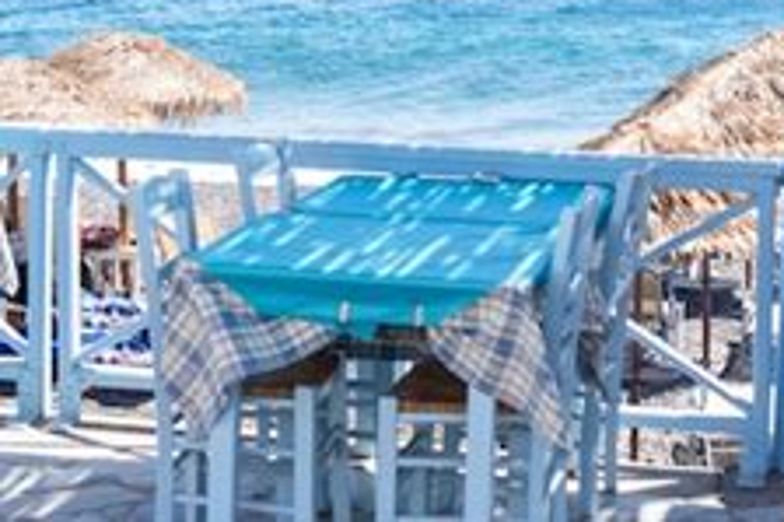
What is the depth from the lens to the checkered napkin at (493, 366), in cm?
503.9
